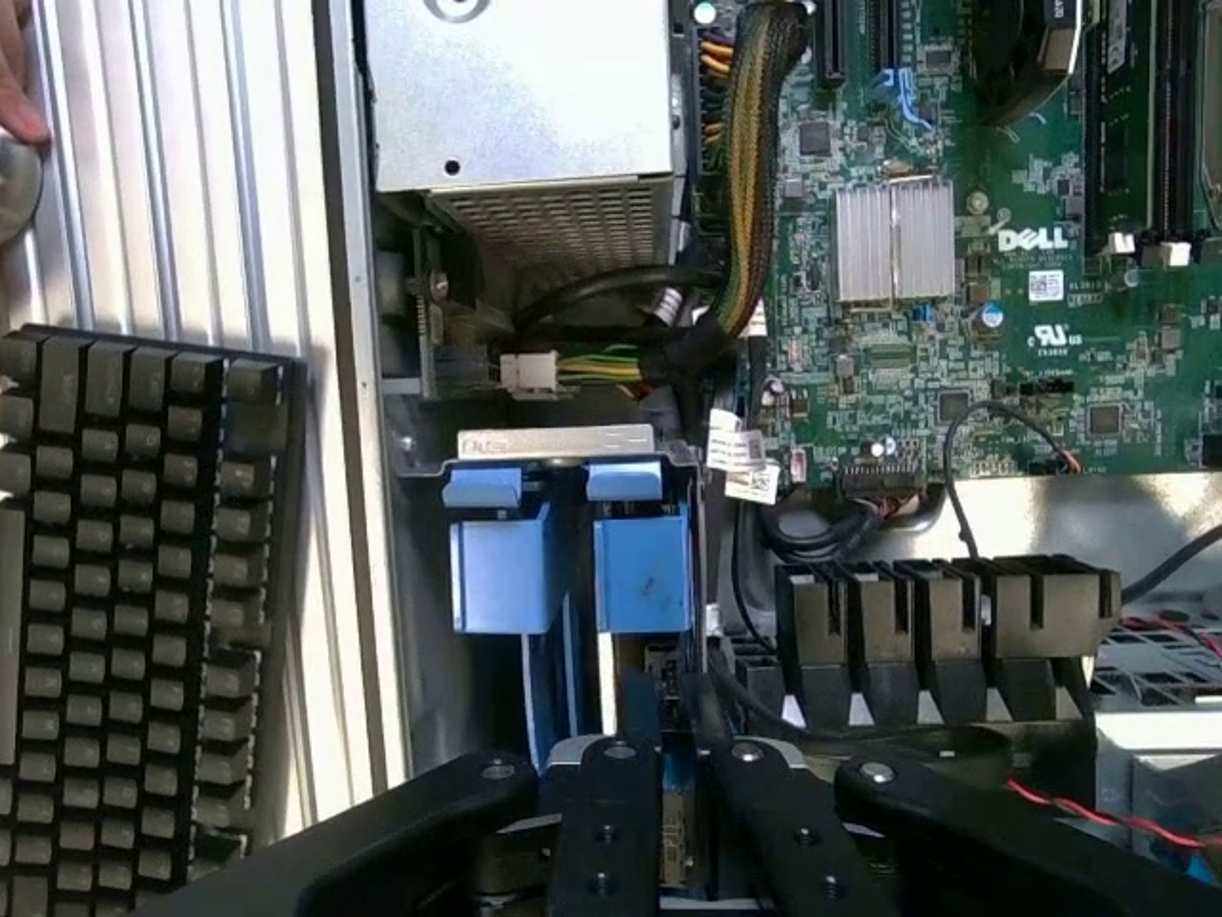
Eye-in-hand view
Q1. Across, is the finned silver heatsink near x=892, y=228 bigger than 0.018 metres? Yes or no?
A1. yes

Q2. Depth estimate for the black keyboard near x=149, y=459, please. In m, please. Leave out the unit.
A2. 0.312

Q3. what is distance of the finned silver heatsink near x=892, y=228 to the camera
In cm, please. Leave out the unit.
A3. 28.6

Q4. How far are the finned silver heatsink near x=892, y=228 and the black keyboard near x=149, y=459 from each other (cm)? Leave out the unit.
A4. 31.4

